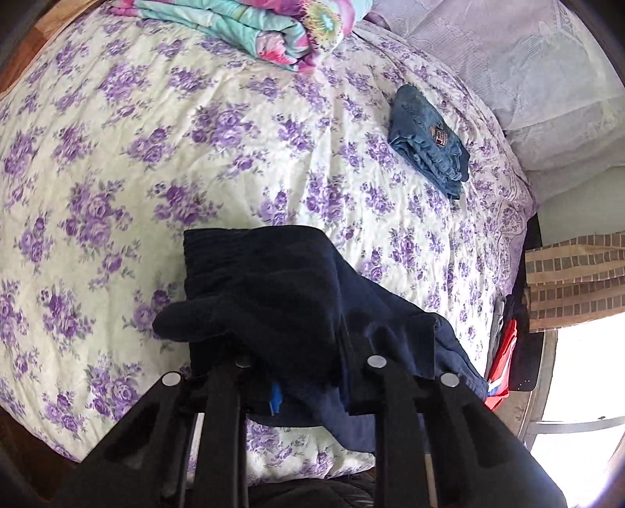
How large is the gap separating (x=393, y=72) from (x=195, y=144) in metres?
0.521

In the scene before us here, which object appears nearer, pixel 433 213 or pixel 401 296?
pixel 401 296

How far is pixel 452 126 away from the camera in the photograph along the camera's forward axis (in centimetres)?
51.5

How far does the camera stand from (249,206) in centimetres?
22.5

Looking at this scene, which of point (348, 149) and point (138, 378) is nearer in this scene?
point (138, 378)

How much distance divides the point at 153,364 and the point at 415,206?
1.440 ft

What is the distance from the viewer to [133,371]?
14.6 cm

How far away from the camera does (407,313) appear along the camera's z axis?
0.292 m

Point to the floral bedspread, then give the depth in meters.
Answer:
(116, 164), 0.162 meters

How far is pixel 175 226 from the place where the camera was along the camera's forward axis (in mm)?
188

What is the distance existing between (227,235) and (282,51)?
270 mm

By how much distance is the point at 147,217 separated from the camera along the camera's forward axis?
17.6cm

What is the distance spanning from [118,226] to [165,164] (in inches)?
2.92

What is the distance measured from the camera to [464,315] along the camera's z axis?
45.2cm

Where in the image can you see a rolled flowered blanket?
[250, 27]

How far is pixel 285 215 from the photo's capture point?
25.3cm

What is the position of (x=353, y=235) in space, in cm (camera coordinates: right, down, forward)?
(5.6, -2.8, 30.3)

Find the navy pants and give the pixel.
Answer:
(273, 289)

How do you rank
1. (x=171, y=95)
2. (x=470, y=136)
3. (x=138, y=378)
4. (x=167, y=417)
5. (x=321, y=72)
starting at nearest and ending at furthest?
(x=167, y=417) < (x=138, y=378) < (x=171, y=95) < (x=321, y=72) < (x=470, y=136)

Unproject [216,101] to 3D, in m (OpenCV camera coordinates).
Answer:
(-0.105, -0.176, 0.215)
